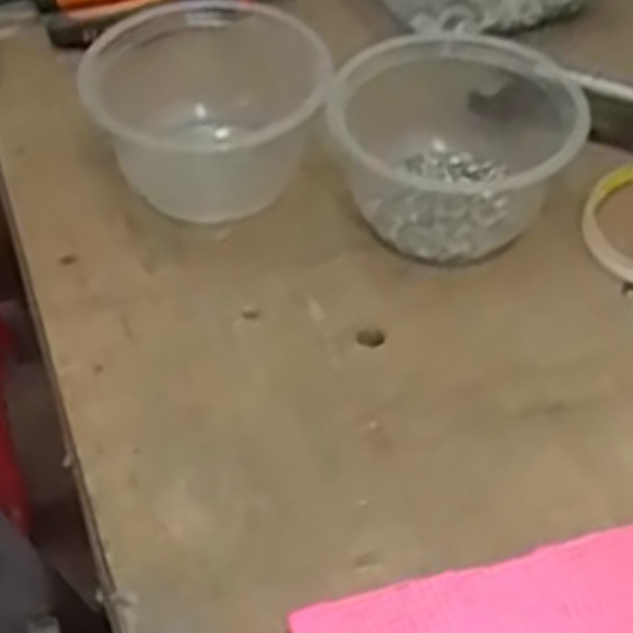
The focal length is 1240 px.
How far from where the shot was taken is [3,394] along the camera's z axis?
1.491m

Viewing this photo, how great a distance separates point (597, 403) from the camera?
53.2cm

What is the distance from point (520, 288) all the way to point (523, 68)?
128 mm

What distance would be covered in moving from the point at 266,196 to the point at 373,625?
25.3cm

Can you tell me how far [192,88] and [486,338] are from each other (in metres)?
0.197

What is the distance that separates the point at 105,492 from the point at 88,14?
0.324m

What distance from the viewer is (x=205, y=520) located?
480 millimetres

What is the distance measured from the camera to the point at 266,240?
0.609 meters

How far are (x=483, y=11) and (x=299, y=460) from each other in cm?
33.2

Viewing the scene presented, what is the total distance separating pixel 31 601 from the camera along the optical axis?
1.001m

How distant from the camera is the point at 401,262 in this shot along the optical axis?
0.596m

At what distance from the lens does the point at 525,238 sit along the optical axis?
0.593 metres

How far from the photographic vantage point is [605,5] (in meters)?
0.719

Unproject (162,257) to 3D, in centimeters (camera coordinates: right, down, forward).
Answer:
(-7.4, -2.7, 59.4)

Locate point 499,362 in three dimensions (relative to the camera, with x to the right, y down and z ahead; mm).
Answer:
(79, 20, 542)

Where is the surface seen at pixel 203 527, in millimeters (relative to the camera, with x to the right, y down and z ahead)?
(-44, 83, 478)

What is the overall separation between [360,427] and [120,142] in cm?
18.3

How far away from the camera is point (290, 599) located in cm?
45.7
